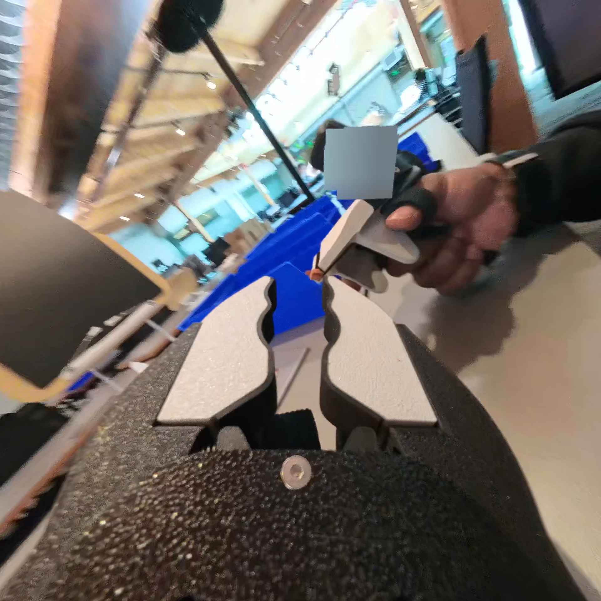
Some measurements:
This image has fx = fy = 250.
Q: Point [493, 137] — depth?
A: Approx. 1.245 metres.
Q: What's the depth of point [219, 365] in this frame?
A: Approx. 0.076 metres.
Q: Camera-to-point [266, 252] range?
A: Approx. 0.565 metres.
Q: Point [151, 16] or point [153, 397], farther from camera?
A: Point [151, 16].
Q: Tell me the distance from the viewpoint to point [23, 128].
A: Approx. 2.429 metres.
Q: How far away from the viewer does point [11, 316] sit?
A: Approx. 0.464 metres.
